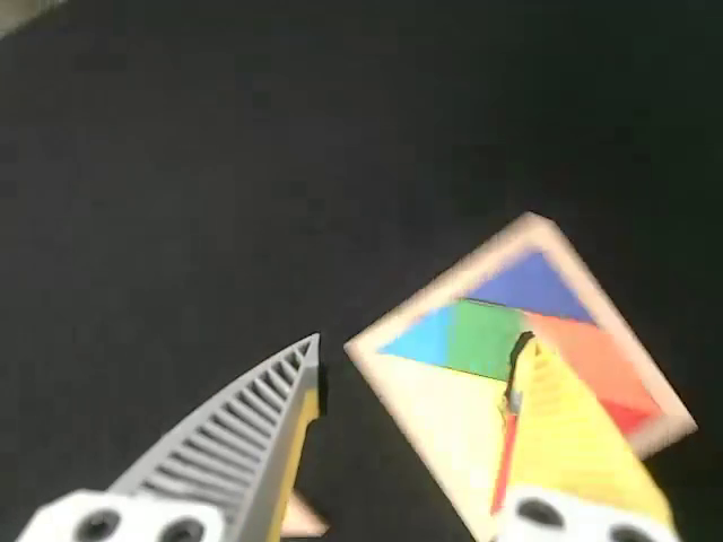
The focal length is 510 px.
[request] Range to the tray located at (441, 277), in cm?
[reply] around 26.9cm
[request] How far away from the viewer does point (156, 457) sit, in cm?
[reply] around 8.6cm
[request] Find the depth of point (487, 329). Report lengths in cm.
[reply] around 26.4cm
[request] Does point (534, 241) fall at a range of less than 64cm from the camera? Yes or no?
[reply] yes
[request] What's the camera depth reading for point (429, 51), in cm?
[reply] around 27.0cm
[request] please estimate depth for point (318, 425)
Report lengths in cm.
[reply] around 27.4cm
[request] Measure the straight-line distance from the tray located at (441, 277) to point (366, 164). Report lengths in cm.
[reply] around 7.1cm
